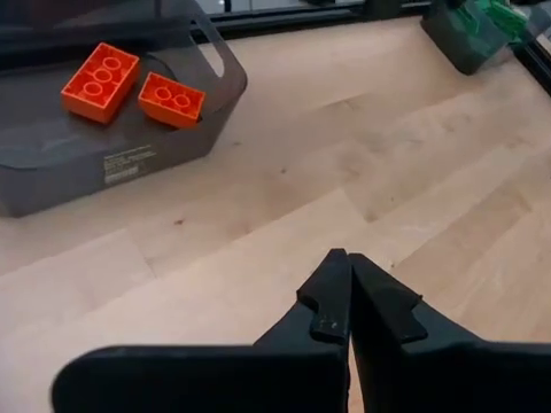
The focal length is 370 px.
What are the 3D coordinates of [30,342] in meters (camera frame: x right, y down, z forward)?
(-0.151, 0.084, 0.242)

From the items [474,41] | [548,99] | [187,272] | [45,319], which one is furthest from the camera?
[548,99]

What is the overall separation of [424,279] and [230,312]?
195mm

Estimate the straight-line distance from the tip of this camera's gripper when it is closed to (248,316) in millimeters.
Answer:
197

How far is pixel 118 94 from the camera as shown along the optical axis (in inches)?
12.59

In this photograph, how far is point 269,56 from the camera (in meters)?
0.431

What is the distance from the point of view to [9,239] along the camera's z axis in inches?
10.48

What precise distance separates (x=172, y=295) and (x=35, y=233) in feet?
0.337

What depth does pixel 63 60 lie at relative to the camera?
0.337m

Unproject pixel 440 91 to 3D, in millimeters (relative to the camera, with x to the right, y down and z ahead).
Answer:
(239, -168, 518)

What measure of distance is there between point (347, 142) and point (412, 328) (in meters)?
0.364

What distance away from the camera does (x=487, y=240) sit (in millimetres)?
411

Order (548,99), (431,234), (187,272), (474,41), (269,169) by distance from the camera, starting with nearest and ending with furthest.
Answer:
(187,272), (269,169), (431,234), (474,41), (548,99)

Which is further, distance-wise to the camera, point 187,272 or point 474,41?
point 474,41

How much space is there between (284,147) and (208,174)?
0.086 meters

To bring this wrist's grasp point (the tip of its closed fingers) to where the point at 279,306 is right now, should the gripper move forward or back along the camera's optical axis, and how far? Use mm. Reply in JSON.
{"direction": "forward", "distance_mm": 192}

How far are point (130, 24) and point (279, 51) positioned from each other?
0.549 ft

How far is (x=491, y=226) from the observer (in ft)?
1.391

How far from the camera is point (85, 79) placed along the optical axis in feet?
1.045

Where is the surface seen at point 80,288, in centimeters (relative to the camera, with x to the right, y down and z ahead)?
(-13.1, 5.6, 26.4)

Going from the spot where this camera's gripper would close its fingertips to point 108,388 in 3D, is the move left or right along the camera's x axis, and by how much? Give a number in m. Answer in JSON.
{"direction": "left", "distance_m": 0.037}

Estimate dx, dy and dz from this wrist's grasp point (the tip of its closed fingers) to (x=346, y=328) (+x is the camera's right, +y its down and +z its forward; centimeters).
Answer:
(-0.8, 0.1, -4.5)

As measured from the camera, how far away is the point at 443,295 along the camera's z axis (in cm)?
35.6

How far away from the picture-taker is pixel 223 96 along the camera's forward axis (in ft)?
1.050

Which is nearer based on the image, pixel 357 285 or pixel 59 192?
pixel 357 285

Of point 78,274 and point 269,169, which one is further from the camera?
point 269,169

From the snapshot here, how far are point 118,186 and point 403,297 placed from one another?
0.279 metres
